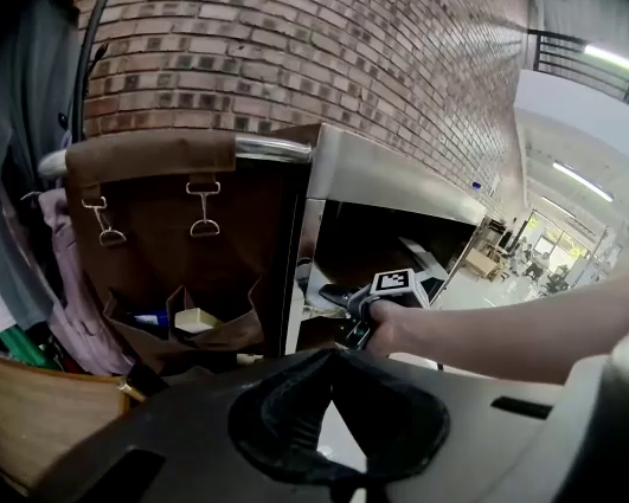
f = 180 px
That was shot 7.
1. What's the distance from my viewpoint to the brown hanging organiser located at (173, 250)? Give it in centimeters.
About 17.8 centimeters.
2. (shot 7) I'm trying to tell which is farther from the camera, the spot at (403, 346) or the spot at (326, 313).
The spot at (326, 313).
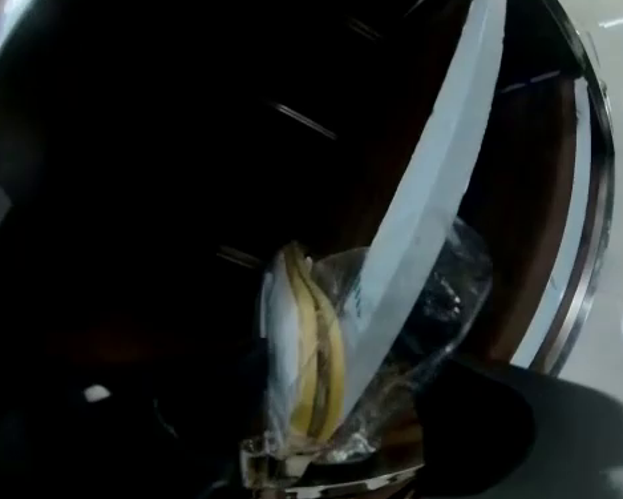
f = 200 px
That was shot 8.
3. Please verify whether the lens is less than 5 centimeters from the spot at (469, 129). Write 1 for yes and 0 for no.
0
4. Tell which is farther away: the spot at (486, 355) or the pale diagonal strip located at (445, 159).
The spot at (486, 355).
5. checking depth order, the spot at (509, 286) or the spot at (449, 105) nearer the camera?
The spot at (449, 105).
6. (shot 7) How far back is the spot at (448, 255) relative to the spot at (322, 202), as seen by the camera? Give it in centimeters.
About 46.6 centimeters.
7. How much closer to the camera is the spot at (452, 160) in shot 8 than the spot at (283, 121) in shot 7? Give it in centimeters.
48.2 centimeters.
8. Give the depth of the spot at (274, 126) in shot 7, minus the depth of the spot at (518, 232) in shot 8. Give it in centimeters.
33.2 centimeters.
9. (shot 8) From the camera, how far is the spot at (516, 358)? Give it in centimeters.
About 17.9 centimeters.
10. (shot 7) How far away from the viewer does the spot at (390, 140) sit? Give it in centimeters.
About 78.6 centimeters.
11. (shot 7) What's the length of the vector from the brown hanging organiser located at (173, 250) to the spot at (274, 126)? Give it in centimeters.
About 58.2 centimeters.
